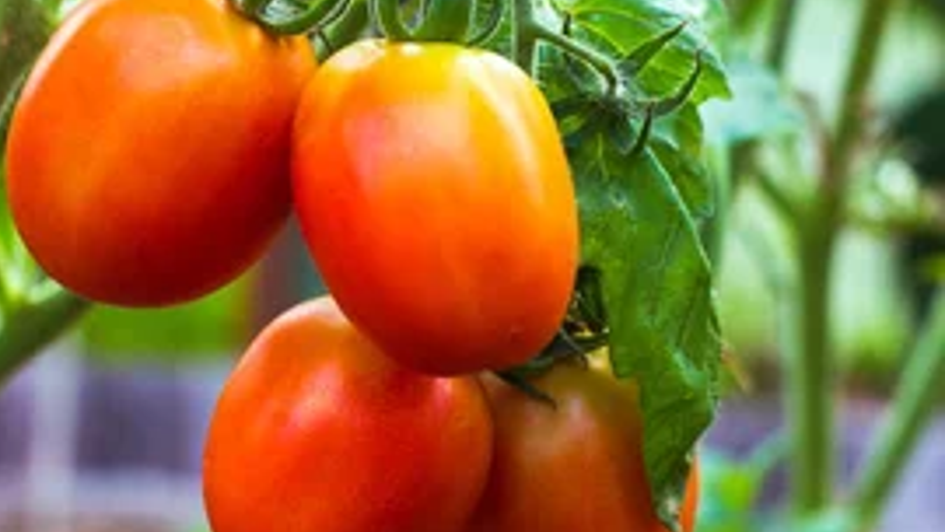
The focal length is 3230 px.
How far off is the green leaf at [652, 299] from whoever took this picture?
Around 56.7 cm.

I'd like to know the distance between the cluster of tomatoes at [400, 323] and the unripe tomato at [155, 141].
I get 5.2 cm.

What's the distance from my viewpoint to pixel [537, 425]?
The camera is 57.9 cm from pixel [537, 425].

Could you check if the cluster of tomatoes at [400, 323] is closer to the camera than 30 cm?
No

